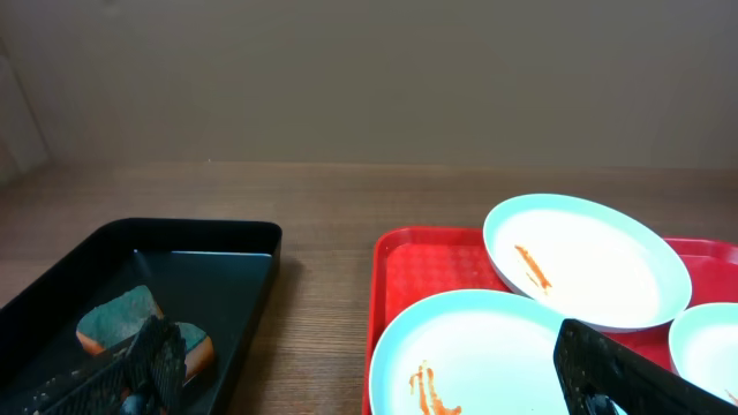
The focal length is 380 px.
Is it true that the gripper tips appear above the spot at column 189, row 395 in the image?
Yes.

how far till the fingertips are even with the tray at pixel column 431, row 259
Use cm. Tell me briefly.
That'd be 26 cm.

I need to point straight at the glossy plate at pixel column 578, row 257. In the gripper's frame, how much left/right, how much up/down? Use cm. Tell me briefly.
Shift 22 cm right and 15 cm down.

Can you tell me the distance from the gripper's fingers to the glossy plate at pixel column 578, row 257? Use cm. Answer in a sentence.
The fingertips are 37 cm from the glossy plate at pixel column 578, row 257.

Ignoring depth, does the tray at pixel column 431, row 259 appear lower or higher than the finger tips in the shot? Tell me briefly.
The tray at pixel column 431, row 259 is higher in the shot.

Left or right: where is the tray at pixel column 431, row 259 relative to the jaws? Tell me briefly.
It's right for the tray at pixel column 431, row 259.

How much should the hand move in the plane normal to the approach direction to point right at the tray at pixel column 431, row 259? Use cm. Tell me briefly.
Shift 7 cm right and 15 cm down.

